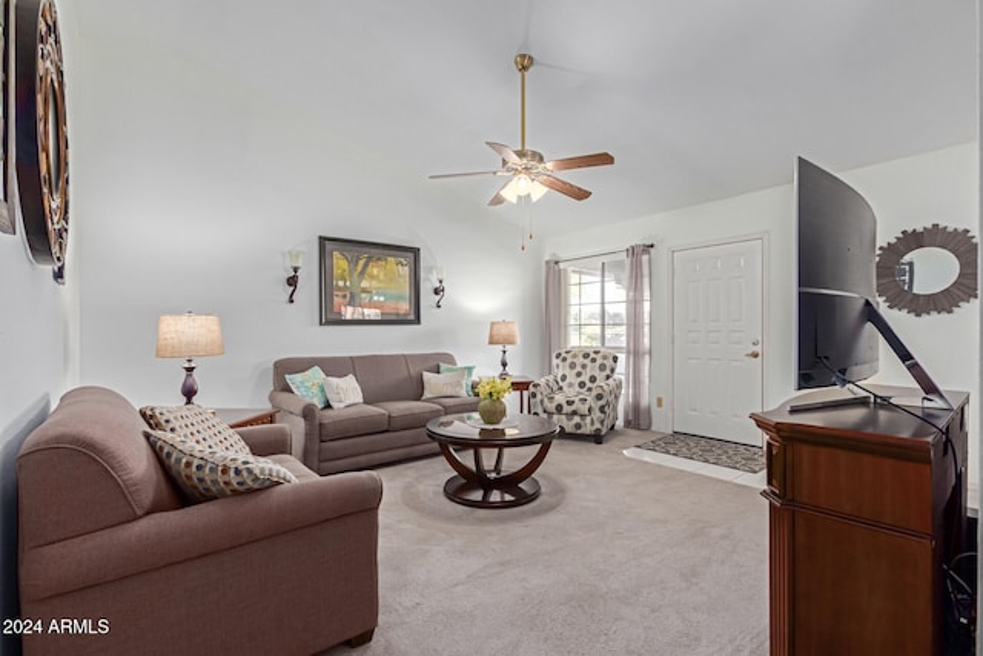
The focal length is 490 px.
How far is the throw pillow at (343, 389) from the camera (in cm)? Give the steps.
Endpoints: (324, 391), (362, 391)
True size ≈ 32.2 cm
Size in the image = 362 - 324 = 38 px
Distance from the camera = focal length · true size / size in the image = 490 · 32.2 / 38 = 415.2 cm
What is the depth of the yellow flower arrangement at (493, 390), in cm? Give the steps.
Endpoints: (476, 387), (511, 388)
True size ≈ 23.4 cm
Size in the image = √((511 - 476)² + (388 - 387)²) = 35 px
Distance from the camera = focal length · true size / size in the image = 490 · 23.4 / 35 = 327.6 cm
